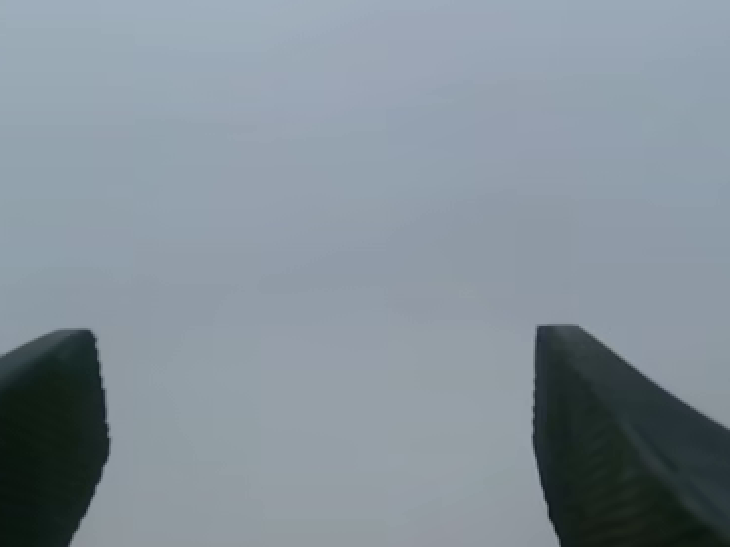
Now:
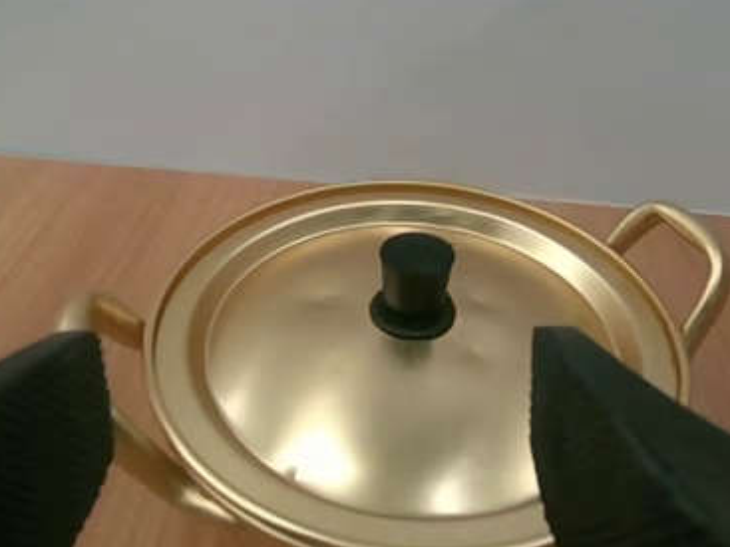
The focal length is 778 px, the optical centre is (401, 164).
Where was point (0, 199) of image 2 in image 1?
out of view
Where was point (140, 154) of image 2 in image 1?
out of view
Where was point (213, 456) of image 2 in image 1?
out of view
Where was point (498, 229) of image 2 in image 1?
out of view
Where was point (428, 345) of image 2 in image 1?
out of view
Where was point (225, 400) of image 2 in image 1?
out of view
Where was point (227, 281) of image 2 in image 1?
out of view
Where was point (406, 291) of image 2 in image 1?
out of view
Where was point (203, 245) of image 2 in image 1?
out of view
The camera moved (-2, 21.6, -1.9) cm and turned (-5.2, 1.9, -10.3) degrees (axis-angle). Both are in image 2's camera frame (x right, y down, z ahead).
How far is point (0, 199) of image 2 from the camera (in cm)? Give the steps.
In image 1: out of view, so can't triangulate
Depth by eye ≈ 41.0 cm
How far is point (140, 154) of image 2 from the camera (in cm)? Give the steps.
In image 1: out of view, so can't triangulate
Depth by eye ≈ 44.6 cm
